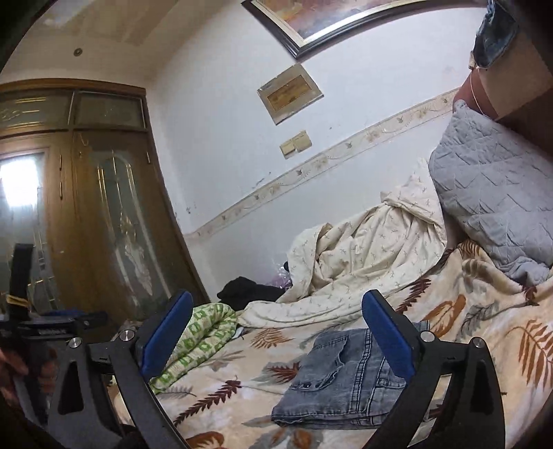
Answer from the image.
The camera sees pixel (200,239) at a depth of 1.53 meters.
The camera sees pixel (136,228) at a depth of 1.21 meters.
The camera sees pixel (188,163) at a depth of 1.47 meters.
